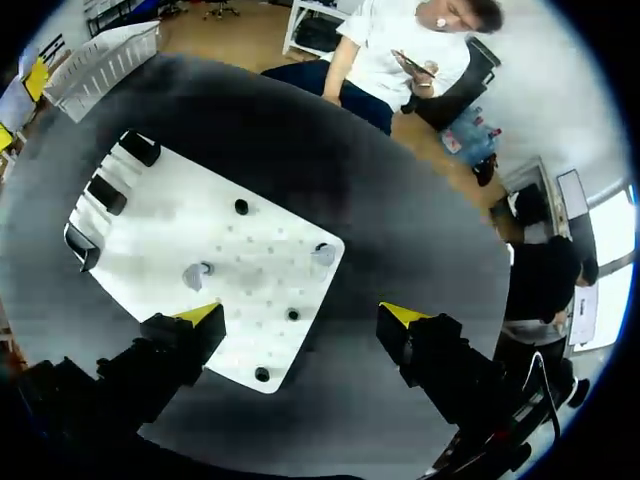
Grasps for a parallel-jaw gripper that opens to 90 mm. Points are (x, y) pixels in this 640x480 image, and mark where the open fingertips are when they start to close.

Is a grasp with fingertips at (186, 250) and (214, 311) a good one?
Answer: Yes

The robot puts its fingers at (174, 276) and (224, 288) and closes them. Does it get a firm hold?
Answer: Yes

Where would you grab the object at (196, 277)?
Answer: [[169, 274], [231, 283]]

